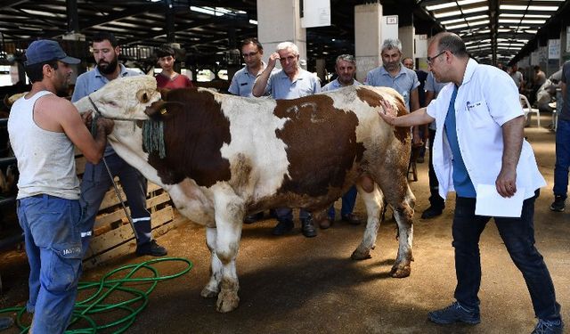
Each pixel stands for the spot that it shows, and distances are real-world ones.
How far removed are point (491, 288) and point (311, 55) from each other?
35151mm

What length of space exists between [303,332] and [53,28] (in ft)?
71.7

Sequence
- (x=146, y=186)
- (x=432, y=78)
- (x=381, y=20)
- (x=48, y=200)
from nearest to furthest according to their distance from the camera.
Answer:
(x=48, y=200) → (x=146, y=186) → (x=432, y=78) → (x=381, y=20)

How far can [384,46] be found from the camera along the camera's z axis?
17.3ft

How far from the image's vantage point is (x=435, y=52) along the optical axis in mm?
2955

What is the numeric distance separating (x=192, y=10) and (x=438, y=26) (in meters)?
11.4

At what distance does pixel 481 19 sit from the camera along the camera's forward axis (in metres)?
22.1

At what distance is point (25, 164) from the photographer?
2740 mm

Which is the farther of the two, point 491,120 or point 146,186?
point 146,186

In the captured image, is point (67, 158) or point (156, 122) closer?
point (67, 158)

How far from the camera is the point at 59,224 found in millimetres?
2719

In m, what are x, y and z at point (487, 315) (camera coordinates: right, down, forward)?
(1.39, 1.02, 3.39)

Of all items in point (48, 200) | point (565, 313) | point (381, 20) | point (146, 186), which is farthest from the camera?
point (381, 20)

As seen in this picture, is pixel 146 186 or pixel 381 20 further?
pixel 381 20

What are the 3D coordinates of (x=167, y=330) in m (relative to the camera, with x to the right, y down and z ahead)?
(-0.81, 1.13, 3.39)

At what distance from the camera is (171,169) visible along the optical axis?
3.56 m

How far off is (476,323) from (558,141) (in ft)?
11.8

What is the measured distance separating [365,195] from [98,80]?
2658 millimetres

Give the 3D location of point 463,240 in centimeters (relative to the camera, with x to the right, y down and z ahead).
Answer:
(116, 48, 320)

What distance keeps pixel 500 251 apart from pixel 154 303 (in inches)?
124

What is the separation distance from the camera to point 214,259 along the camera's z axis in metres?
3.98

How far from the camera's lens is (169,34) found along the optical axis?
18734mm

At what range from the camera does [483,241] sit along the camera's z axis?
4.97 m
